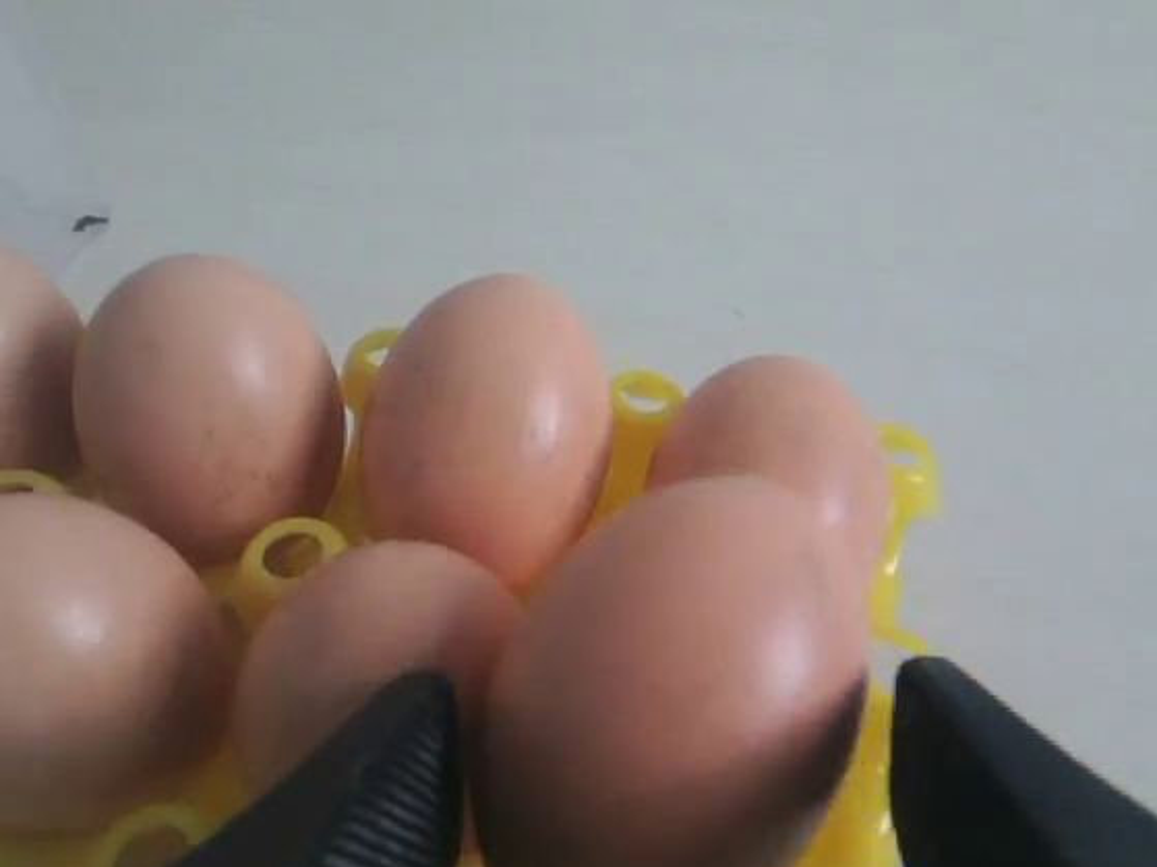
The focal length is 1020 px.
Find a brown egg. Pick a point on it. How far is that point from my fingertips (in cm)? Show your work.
Where the fingertips would meet: pixel (672, 740), depth ≈ 12.0 cm
Brown egg: pixel (677, 688), depth ≈ 10.1 cm
Ahead = object depth − fingertip depth = 10.1 − 12.0 = -1.9 cm
Right of the fingertips ≈ 0.0 cm
Down from the fingertips ≈ -1.0 cm
Total distance = √(ahead² + right² + down²) = √((-1.9)² + 0.0² + (-1.0)²) = 2.1 cm
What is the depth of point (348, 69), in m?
0.318
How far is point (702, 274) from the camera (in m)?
0.275
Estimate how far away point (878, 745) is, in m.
0.148
